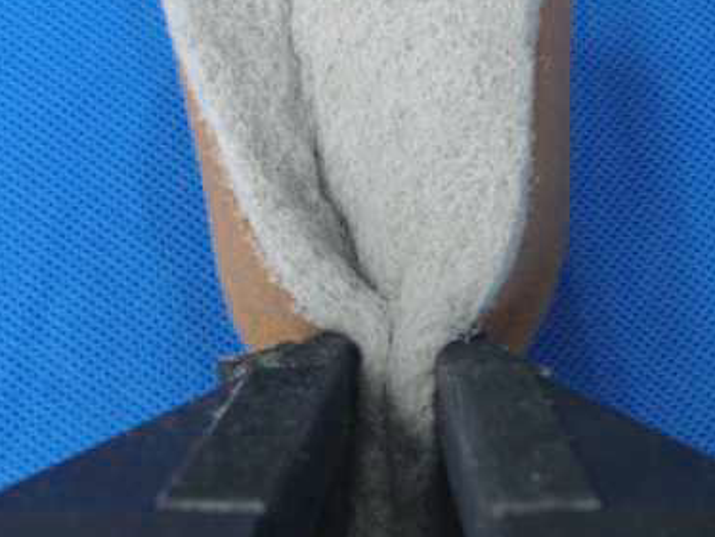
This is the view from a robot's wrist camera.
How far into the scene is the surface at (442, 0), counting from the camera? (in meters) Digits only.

0.157

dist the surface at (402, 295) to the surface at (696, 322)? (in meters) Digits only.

0.055

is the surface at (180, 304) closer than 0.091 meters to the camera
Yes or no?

No.

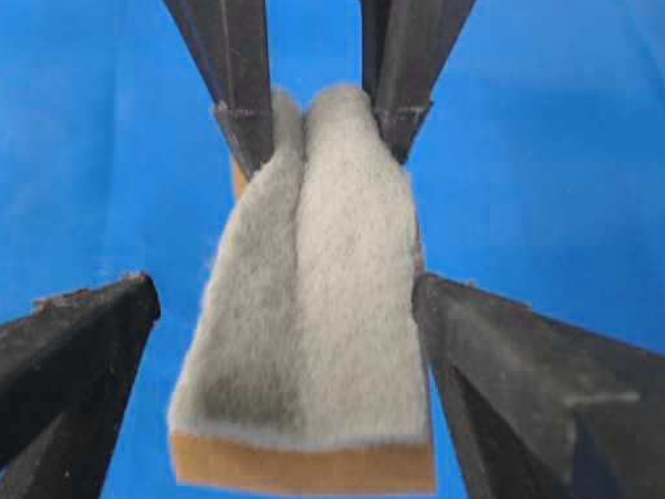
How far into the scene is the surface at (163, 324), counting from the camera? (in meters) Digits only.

0.376

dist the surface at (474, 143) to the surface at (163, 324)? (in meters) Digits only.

0.183

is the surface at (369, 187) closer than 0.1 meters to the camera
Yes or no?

No.

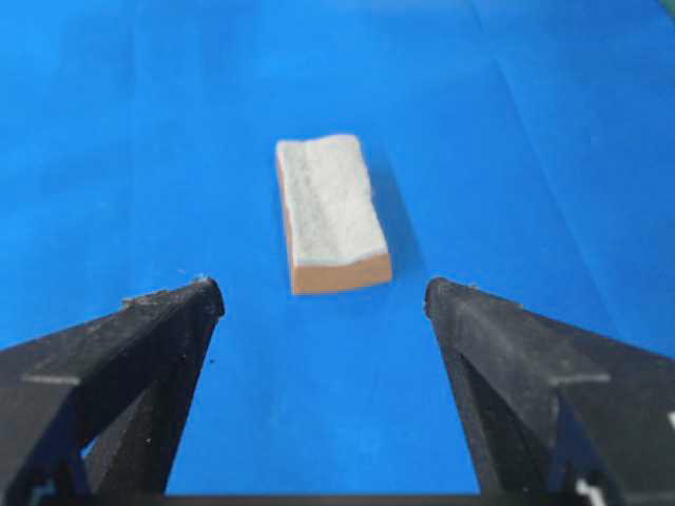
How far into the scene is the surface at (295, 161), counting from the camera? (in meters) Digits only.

0.432

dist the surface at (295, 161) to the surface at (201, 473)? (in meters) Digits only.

0.198

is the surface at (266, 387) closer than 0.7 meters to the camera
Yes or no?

Yes.

